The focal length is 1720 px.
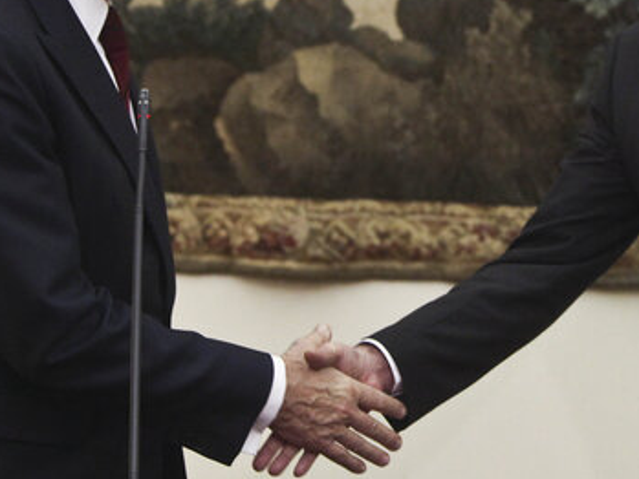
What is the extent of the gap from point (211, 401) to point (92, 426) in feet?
0.61

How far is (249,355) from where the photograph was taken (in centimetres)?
281

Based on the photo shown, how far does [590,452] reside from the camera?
15.6ft

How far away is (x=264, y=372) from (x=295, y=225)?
1.91m

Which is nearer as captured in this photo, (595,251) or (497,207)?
(595,251)

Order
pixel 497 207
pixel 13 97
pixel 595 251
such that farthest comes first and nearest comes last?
pixel 497 207
pixel 595 251
pixel 13 97

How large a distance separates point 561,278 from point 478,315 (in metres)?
0.18

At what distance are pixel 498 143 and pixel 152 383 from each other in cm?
218

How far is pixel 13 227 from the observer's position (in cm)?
252

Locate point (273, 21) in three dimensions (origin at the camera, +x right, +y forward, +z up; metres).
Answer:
(-0.13, 4.69, 0.60)

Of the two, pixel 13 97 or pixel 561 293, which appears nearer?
pixel 13 97

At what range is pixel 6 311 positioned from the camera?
2.54 meters

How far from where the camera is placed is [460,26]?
4.65m

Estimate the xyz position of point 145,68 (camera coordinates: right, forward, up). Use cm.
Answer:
(-48, 476, 47)

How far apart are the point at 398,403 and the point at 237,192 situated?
63.7 inches

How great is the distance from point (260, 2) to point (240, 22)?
0.26ft

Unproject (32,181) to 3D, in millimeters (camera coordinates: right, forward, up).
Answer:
(-420, 2552, 85)

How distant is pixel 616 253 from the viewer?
335 cm

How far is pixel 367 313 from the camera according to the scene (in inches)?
187

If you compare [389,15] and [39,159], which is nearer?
[39,159]

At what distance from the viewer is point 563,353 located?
15.6 ft

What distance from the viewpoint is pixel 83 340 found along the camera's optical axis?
2.57 m

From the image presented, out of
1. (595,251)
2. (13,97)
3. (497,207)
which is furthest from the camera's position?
(497,207)
